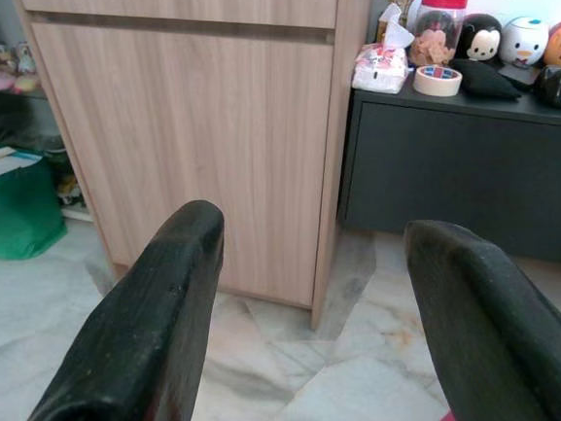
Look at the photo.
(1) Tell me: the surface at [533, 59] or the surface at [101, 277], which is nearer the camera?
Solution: surface at [533, 59]
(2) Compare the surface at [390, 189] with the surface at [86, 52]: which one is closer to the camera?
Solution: surface at [86, 52]
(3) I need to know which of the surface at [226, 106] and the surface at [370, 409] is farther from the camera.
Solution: surface at [370, 409]
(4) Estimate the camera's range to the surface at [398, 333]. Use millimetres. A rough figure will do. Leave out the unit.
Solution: 1003
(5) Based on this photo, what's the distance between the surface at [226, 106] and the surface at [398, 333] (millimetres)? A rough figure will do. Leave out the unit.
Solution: 705
